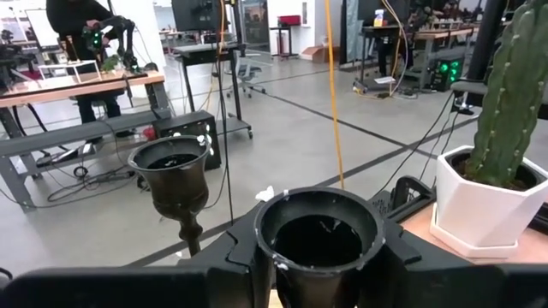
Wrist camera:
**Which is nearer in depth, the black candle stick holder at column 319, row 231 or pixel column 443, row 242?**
the black candle stick holder at column 319, row 231

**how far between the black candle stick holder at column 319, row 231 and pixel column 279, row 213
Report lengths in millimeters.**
17 millimeters

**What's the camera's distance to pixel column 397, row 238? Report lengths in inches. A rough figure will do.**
3 inches

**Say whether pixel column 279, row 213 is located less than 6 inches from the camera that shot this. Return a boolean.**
true

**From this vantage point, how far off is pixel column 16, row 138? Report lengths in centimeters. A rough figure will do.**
195 centimeters

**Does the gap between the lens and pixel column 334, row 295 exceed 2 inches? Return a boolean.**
true

